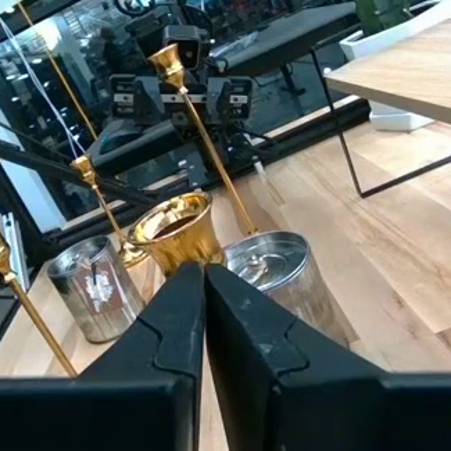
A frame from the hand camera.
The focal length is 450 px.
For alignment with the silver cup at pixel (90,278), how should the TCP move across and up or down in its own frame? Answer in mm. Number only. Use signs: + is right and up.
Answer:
[-87, -170]
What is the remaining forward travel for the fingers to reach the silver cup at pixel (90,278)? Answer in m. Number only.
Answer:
0.297
